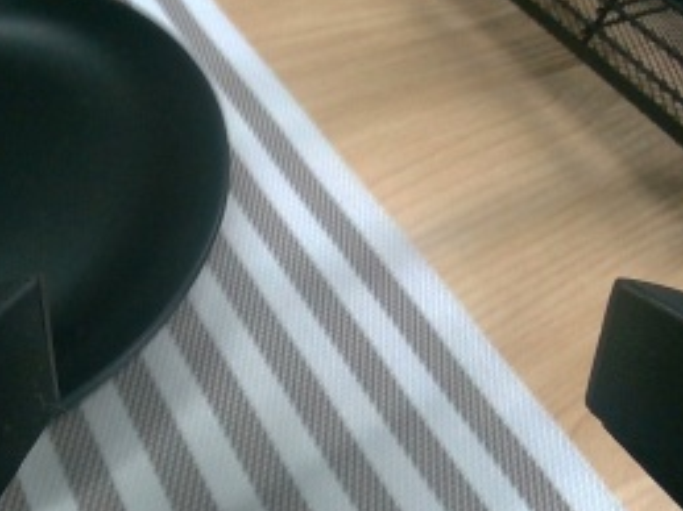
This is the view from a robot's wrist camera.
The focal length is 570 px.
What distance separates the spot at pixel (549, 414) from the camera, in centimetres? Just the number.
19.1
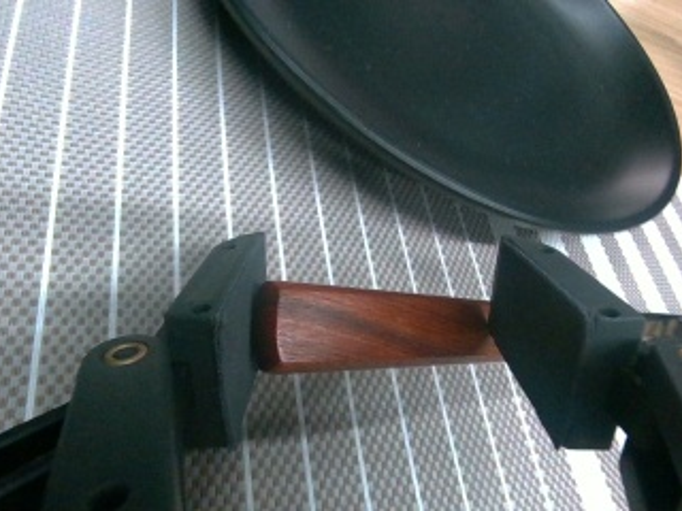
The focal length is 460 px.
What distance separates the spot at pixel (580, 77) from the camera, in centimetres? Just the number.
21.2
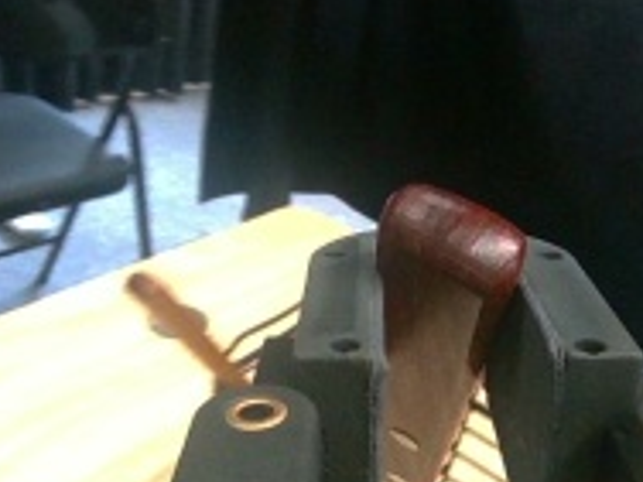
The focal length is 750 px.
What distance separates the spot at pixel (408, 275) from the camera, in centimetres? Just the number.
9.5
